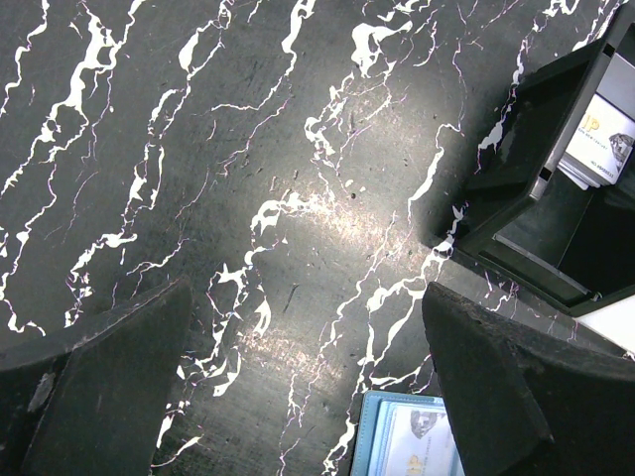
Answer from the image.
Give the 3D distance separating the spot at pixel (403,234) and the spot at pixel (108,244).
21.4 centimeters
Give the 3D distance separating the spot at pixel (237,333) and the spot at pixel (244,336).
0.6 centimeters
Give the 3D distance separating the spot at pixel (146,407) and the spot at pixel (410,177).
24.9 centimeters
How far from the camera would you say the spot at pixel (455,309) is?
11.5 centimeters
